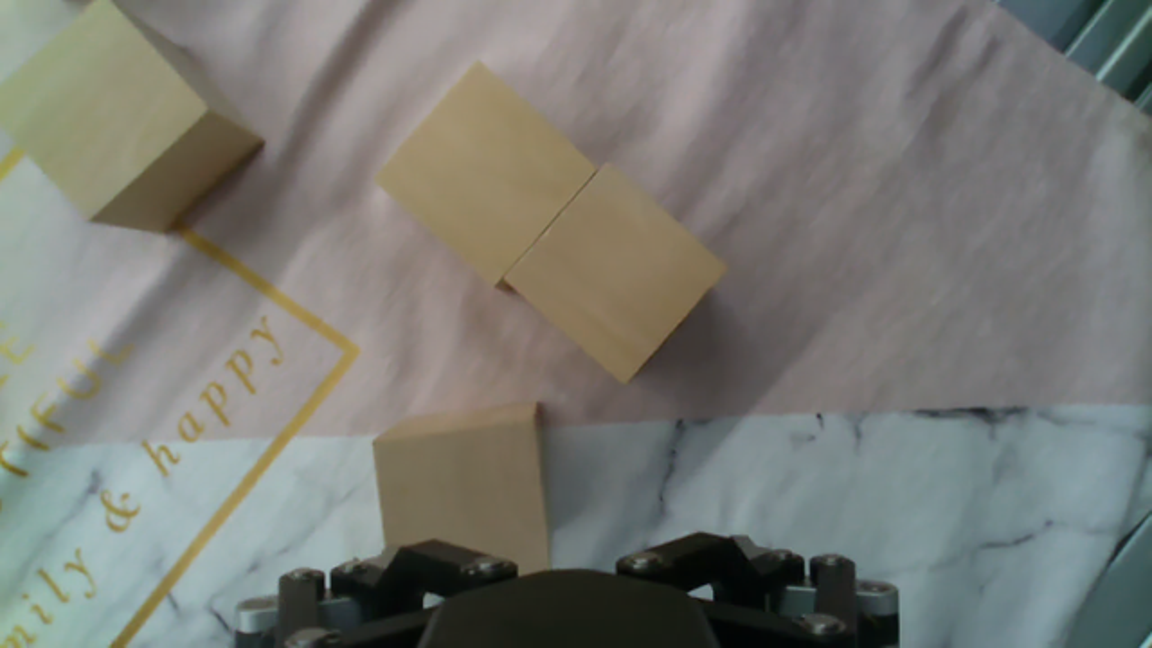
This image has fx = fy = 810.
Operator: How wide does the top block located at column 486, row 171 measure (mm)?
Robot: 59
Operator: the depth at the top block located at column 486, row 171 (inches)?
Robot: 11.8
